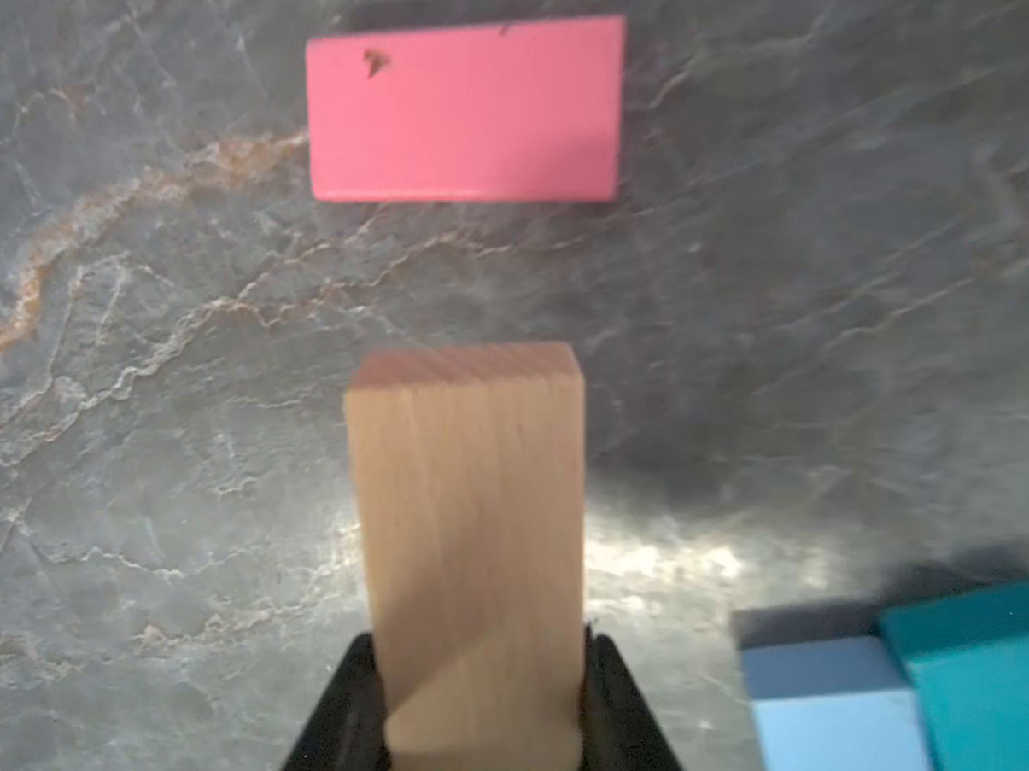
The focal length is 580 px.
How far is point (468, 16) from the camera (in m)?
0.118
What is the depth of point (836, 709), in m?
0.112
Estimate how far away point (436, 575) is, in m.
0.079
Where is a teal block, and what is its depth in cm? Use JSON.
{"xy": [1015, 719], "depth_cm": 10.5}
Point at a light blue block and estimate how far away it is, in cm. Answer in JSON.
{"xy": [831, 744], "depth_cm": 11.4}
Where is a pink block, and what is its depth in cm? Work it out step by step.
Position in the image: (465, 109)
Opposite edges: (307, 108), (621, 108)
Span in pixels = 621 − 307 = 314 px
Real span ≈ 6.0 cm
Depth = focal length × real span ÷ span in pixels = 580 × 6.0 ÷ 314 = 11.1 cm
